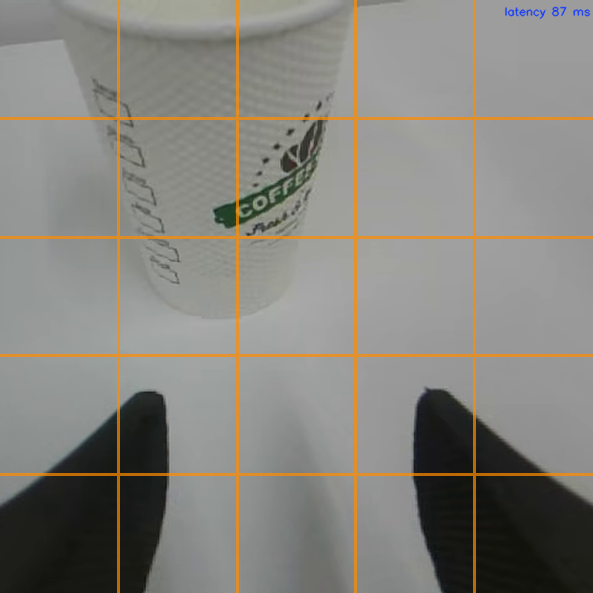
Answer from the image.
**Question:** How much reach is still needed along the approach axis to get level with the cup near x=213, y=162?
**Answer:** 56 mm

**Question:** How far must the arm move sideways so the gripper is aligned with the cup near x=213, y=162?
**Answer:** left by 20 mm

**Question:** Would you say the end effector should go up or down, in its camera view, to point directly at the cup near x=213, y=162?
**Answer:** up

